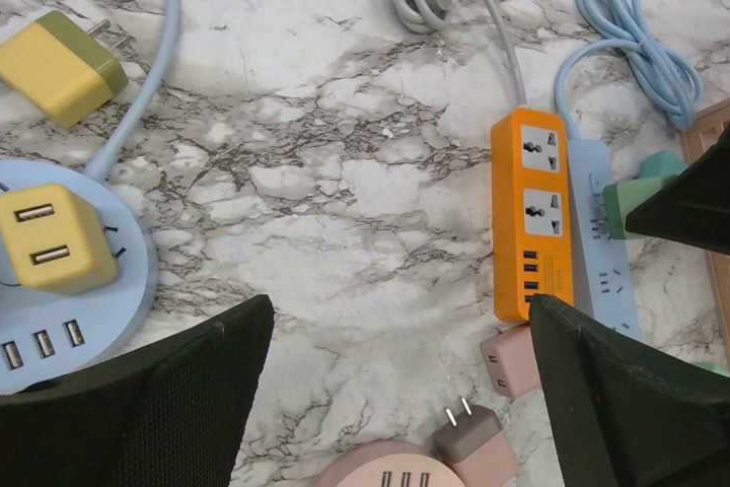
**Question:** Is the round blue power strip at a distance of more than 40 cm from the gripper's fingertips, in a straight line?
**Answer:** Nope

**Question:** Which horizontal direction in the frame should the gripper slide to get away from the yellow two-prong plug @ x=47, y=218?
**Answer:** Right

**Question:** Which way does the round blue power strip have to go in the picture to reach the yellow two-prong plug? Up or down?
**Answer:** Up

